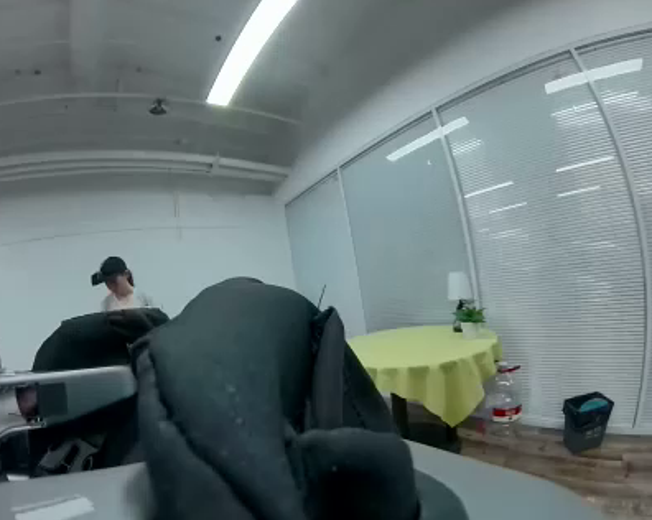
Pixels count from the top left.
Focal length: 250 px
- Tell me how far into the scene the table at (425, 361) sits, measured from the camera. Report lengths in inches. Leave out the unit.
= 40.3
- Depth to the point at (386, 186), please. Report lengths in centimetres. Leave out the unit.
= 223.6
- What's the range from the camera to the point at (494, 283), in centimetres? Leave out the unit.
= 155.1
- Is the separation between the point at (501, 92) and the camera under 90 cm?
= no
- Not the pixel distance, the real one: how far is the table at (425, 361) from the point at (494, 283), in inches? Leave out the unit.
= 37.3
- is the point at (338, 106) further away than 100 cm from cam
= yes
